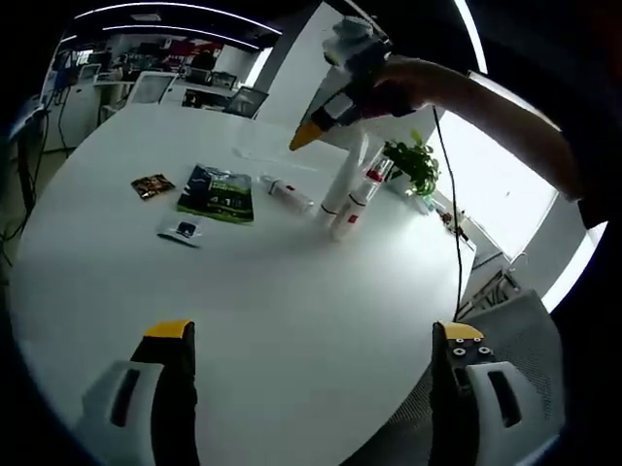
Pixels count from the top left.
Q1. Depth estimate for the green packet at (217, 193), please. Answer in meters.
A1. 0.303

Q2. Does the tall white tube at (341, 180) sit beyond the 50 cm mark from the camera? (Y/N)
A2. N

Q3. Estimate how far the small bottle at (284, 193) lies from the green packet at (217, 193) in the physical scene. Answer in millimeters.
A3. 124

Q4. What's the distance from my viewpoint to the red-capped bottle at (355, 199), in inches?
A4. 12.6

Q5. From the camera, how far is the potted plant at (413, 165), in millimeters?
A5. 951

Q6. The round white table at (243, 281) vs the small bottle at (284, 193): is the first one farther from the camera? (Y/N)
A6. N

